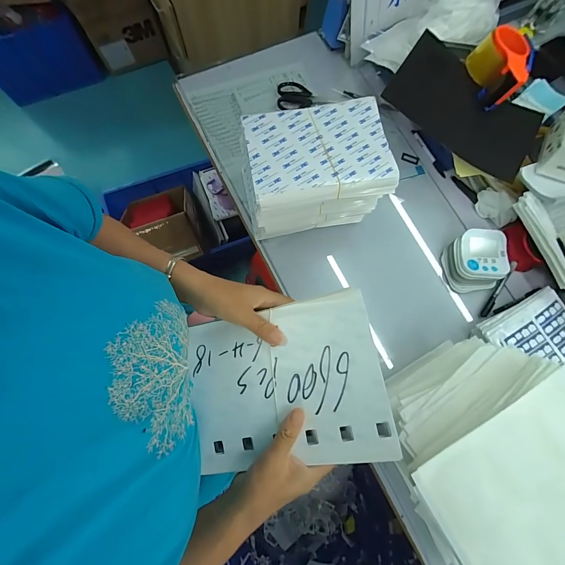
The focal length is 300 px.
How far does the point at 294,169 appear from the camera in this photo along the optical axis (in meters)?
0.462

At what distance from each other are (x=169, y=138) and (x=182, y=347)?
1677mm

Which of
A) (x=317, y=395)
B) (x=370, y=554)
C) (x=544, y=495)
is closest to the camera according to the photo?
(x=317, y=395)

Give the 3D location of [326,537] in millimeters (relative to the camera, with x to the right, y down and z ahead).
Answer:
(150, 873, 1018)

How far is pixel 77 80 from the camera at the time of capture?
1.409m

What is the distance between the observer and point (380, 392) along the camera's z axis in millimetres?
308

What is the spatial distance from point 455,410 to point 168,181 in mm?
1201

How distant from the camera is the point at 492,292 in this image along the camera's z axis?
60.8 cm

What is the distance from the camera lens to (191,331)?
37.6cm

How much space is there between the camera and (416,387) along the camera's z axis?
49.1 centimetres

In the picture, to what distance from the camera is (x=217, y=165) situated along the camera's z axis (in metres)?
0.647

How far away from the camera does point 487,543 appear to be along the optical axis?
36.5cm

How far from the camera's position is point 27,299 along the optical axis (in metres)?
0.194

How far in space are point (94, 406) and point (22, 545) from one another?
76mm

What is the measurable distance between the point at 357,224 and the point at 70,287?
524 mm

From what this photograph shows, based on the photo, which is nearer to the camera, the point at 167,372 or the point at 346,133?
the point at 167,372

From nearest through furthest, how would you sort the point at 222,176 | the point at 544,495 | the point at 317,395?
1. the point at 317,395
2. the point at 544,495
3. the point at 222,176

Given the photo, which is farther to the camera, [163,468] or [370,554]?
[370,554]

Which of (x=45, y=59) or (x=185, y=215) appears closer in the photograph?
(x=185, y=215)

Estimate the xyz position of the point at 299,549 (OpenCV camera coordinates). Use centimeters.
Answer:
(5.6, 86.9, 96.9)

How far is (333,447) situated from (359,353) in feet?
0.333

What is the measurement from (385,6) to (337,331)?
2.429 feet

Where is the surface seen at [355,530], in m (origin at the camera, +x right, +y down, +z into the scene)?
(0.237, 0.800, 0.959)
